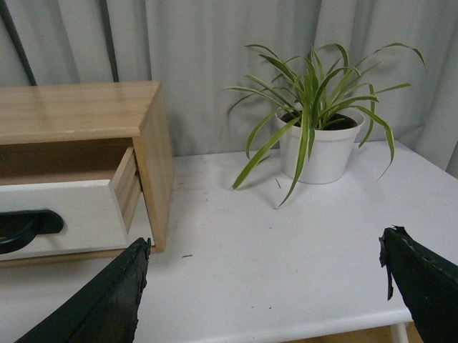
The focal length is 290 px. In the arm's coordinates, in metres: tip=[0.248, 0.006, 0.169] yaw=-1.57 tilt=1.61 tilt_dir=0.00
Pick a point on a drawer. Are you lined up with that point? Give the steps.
Drawer: pixel (71, 218)
Where the gripper would land, going straight down: below the image
Gap right in the image ≈ -0.163 m
Gap up in the image ≈ 0.145 m
Image right, in the arm's axes = (cos(yaw), sin(yaw)) = (cos(-1.57), sin(-1.57)) = (0.001, -1.000)
Image up, in the arm's axes = (-sin(yaw), cos(yaw)) = (1.000, 0.001)
Move = gap right * image right + gap up * image up = -0.163 * (0.001, -1.000) + 0.145 * (1.000, 0.001) = (0.145, 0.163) m
Target = tip + move = (0.248, 0.006) + (0.145, 0.163) = (0.393, 0.169) m
Distance to move = sqrt(0.145^2 + 0.163^2) = 0.218 m
Lined up (within 0.02 m)? 0.218 >= 0.02, so no
